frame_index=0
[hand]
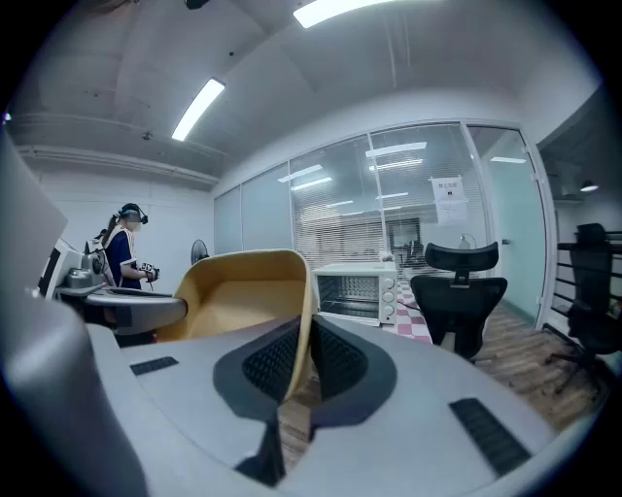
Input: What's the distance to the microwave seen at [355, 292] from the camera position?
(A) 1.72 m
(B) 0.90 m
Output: B
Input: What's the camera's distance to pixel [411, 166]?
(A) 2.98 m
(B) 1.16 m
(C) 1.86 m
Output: B
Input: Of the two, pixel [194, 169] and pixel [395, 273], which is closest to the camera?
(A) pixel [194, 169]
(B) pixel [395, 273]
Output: B
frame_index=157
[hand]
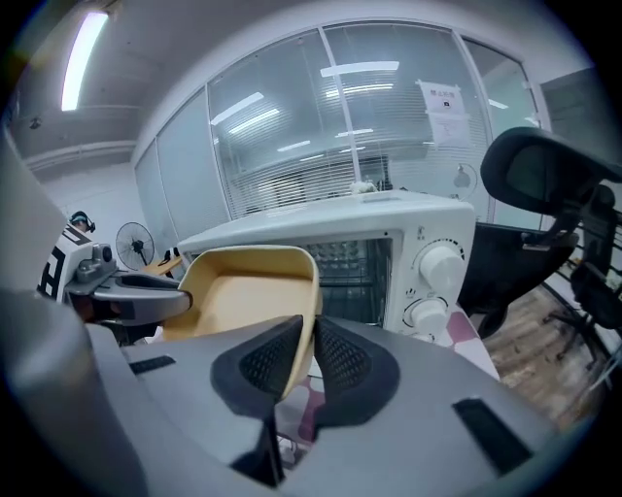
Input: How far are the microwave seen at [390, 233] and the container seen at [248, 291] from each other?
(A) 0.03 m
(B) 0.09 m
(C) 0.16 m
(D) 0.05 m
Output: C
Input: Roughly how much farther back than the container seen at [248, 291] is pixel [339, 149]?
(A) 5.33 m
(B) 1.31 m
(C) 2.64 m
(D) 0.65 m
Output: D
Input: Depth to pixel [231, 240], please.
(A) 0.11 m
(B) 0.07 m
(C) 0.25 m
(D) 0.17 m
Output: D
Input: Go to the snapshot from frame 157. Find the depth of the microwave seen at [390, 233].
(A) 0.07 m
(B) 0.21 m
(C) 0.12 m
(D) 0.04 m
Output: C
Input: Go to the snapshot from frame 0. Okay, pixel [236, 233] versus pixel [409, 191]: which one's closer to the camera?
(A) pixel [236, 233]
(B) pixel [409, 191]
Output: B
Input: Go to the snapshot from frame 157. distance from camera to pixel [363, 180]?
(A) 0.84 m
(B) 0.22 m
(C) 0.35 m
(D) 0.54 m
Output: A
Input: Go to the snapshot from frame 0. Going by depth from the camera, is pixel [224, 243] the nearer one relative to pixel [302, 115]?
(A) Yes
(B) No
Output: B
